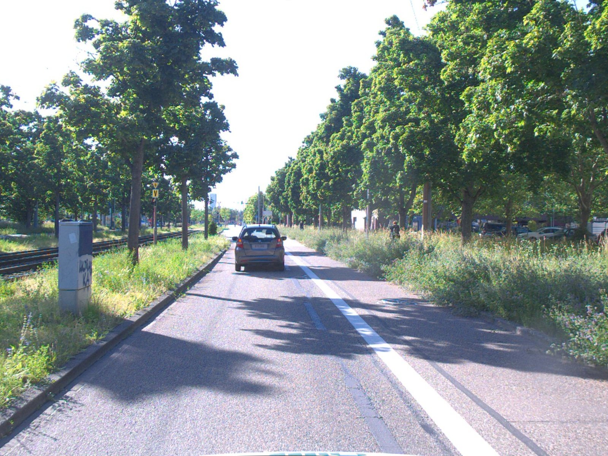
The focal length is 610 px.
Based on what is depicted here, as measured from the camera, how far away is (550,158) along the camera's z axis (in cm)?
2722

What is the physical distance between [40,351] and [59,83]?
10762 mm

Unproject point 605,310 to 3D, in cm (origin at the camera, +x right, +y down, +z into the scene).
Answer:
(329, 85, 680)

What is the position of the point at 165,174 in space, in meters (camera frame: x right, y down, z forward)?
(-5.90, -2.17, 25.91)

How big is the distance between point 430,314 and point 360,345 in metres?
3.07

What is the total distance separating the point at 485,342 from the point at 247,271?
12347 mm

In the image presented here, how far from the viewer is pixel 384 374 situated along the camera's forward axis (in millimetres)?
6628

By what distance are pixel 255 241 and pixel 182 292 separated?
614 centimetres

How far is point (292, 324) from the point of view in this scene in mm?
9631

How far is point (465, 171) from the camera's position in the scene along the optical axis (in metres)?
28.7

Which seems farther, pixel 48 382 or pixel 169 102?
pixel 169 102

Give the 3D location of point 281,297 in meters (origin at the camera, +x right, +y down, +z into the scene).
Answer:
(-0.48, 1.43, 13.27)

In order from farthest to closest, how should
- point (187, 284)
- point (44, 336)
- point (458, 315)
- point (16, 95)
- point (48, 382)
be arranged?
point (16, 95) → point (187, 284) → point (458, 315) → point (44, 336) → point (48, 382)

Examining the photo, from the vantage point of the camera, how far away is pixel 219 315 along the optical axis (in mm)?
10595

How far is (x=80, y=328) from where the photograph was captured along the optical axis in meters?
8.09

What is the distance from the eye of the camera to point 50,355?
18.9 ft

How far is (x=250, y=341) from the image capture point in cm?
824

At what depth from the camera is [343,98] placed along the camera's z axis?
50.8m

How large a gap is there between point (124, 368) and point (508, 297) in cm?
572

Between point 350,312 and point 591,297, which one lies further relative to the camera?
point 350,312

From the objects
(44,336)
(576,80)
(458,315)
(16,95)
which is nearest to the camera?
(44,336)

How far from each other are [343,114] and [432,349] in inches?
1730

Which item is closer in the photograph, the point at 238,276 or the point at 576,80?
the point at 576,80
